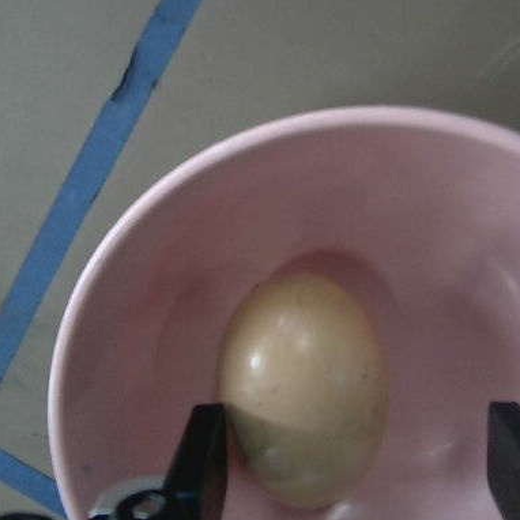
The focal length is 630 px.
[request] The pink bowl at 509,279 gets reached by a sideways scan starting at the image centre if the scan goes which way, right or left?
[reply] Right
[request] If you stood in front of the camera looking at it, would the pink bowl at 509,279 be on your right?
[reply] No
